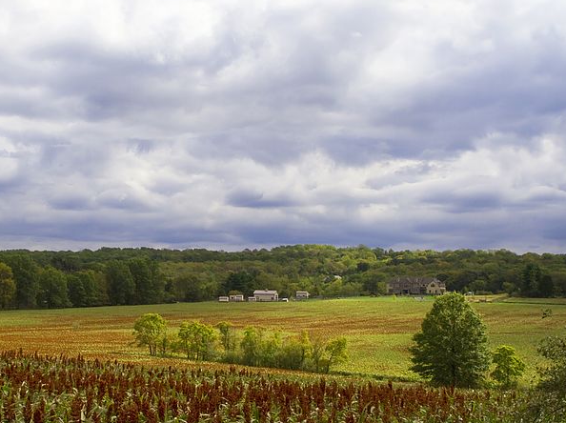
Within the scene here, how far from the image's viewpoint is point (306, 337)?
40.7 meters

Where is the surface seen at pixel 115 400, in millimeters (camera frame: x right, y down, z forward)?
(-3425, 3867, 13861)

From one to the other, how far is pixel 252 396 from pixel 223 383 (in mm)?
3306

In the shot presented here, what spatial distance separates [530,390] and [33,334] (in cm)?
5584

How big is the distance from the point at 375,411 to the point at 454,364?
69.4 feet

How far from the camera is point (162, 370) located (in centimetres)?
2187

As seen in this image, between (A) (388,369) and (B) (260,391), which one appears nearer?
(B) (260,391)

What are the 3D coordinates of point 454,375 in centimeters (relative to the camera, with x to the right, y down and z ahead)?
(864, 828, 3505)

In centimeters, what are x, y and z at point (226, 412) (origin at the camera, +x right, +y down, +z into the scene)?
(-114, 400, 1366)

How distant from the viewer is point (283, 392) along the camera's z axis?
16.2 metres

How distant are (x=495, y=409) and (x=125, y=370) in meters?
11.6

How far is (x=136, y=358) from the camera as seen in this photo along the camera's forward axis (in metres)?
33.4

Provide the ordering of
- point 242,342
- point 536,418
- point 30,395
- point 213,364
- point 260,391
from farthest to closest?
point 242,342 > point 213,364 > point 260,391 > point 30,395 > point 536,418

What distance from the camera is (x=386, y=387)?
21.6 m

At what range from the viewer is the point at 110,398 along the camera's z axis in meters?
13.9

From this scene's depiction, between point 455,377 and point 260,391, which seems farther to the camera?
point 455,377

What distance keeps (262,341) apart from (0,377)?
2471 centimetres

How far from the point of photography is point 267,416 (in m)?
13.3

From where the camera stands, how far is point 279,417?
43.5 feet

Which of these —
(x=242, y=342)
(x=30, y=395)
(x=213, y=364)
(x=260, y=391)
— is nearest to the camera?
(x=30, y=395)

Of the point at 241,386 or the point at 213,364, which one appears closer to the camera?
the point at 241,386

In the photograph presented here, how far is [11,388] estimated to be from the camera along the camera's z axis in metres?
14.7

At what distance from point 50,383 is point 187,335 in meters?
29.3
